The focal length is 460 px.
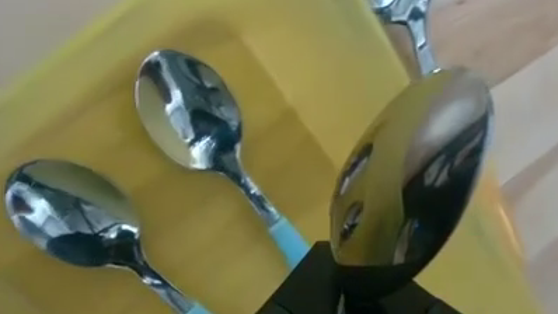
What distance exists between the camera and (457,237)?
199mm

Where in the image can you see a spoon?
(415, 170)

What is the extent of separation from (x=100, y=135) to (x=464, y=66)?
0.143 m

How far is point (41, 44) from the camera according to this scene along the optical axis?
0.137m

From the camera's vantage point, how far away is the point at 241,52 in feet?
0.513

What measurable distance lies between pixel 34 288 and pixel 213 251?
0.058m

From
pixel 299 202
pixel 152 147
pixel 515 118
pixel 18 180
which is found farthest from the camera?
pixel 515 118

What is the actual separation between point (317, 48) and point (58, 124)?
89 mm

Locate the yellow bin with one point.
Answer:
[98,107]

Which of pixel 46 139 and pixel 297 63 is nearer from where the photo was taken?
pixel 46 139

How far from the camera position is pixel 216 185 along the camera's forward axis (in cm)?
16.0

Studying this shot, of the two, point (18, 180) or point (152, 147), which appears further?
point (152, 147)

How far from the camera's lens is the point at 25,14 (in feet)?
0.441

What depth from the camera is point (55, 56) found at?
13.8 centimetres

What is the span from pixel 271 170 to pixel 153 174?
0.041 metres

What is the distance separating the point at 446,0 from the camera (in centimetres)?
18.0

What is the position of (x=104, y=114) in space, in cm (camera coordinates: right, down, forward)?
(-5.4, -1.3, 14.5)

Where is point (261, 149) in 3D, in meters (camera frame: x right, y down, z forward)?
(-0.006, -0.003, 0.164)

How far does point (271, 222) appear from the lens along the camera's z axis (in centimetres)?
16.7
